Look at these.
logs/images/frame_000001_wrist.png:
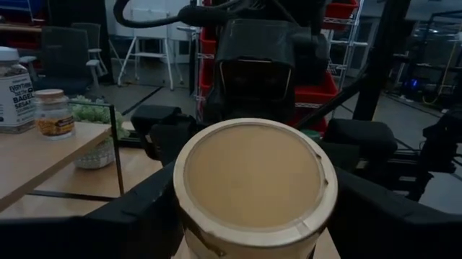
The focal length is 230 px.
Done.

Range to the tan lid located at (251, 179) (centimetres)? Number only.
8.6
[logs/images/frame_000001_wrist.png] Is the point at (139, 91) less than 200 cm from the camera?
nope
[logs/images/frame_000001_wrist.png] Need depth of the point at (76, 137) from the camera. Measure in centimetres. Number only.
31.6
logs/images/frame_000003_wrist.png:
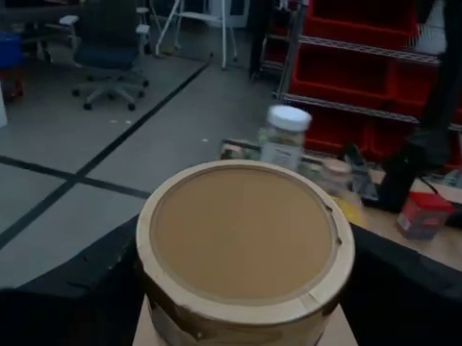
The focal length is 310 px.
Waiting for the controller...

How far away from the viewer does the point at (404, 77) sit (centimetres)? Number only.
193.3
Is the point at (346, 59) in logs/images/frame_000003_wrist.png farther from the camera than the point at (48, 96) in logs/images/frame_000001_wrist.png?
yep
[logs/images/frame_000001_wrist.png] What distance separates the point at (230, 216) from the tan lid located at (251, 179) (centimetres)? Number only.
1.7
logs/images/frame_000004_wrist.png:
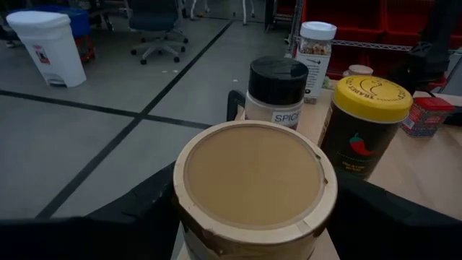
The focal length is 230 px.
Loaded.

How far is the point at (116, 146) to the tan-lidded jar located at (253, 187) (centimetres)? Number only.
174.6
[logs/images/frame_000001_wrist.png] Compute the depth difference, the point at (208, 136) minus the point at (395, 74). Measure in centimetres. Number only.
-496.2
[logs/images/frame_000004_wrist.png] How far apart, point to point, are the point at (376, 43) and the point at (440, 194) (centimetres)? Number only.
158.5
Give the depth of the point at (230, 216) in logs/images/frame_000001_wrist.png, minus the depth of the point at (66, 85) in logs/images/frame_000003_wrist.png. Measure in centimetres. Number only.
-311.6
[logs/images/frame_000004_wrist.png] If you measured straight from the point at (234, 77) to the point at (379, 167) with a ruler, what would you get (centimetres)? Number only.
222.0
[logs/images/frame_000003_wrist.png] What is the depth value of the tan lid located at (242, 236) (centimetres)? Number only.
8.7
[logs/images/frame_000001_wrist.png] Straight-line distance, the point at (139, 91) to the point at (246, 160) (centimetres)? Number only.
462.1
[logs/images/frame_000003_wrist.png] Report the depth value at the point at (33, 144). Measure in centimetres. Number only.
214.3
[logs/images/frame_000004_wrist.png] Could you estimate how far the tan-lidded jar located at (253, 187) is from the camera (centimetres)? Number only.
8.6
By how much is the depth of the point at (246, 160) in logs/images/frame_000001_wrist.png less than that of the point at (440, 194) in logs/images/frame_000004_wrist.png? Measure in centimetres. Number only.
31.3
